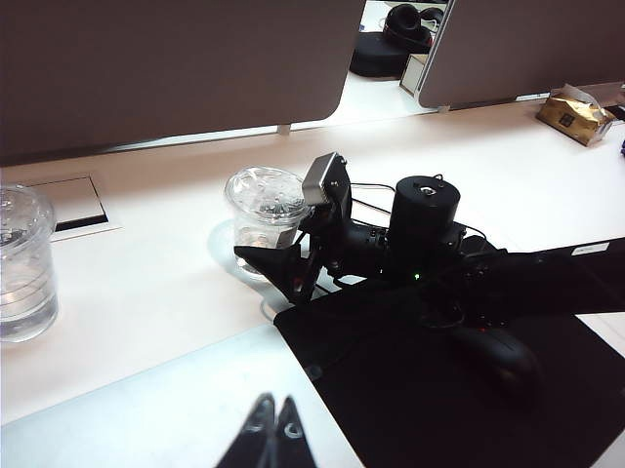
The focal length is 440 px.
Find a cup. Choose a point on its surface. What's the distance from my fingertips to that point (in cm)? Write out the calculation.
Where the fingertips would meet: at (277, 412), depth: about 9.5 cm
Cup: at (29, 306), depth: about 38.6 cm
Ahead = object depth - fingertip depth = 38.6 - 9.5 = 29.1 cm
Right of the fingertips: about -24.3 cm
Down from the fingertips: about 2.4 cm
Distance = sqrt(ahead^2 + right^2 + down^2) = sqrt(29.1^2 + (-24.3)^2 + 2.4^2) = 38.0 cm
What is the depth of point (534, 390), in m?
0.46
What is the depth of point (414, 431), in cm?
41.7
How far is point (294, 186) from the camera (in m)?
0.49
